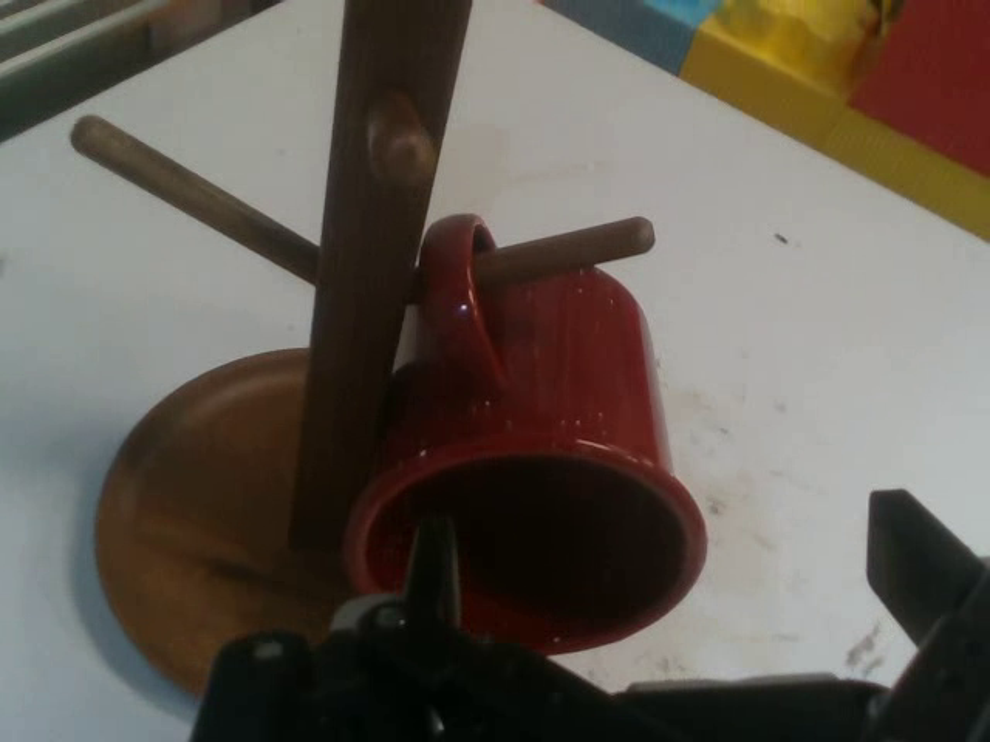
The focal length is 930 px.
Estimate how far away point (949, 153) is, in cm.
80.7
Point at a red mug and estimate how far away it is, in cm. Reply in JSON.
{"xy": [528, 433], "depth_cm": 23.7}
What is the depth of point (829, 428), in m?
0.444
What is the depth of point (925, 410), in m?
0.465
